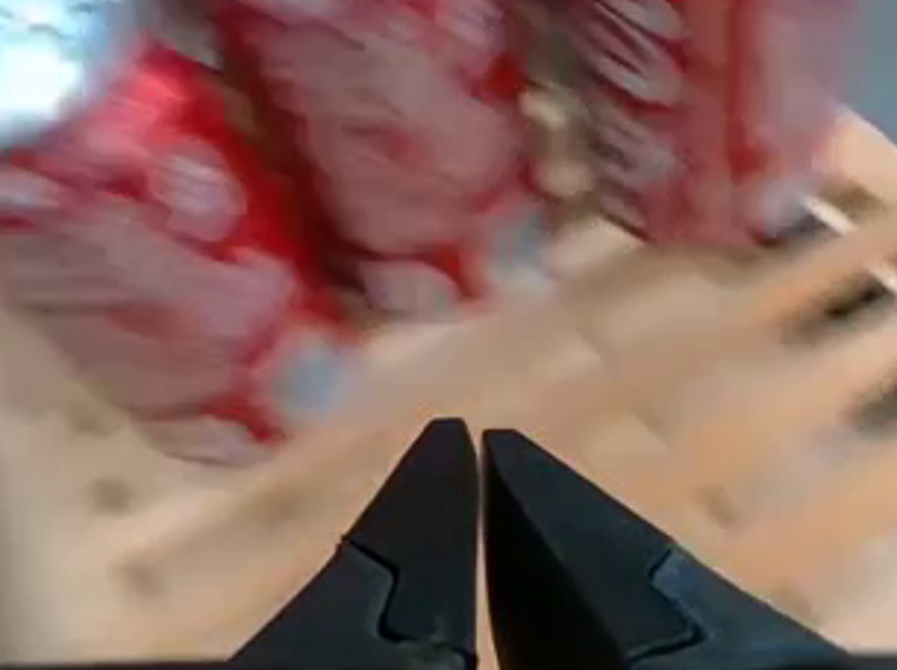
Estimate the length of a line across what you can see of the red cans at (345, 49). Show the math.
Real size ≈ 5.6 cm
Opposite edges: (231, 72), (508, 18)
Size in pixels = √((508 − 231)² + (72 − 18)²) = 282 px
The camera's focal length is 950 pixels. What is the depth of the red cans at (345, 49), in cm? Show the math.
Depth = focal length × real size / size in pixels = 950 × 5.6 / 282 = 18.9 cm
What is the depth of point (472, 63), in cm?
19.0
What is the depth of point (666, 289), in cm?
25.4
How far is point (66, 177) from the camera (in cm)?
16.6
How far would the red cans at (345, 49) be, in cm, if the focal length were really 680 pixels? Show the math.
Depth = focal length × real size / size in pixels = 680 × 5.6 / 282 = 13.5 cm
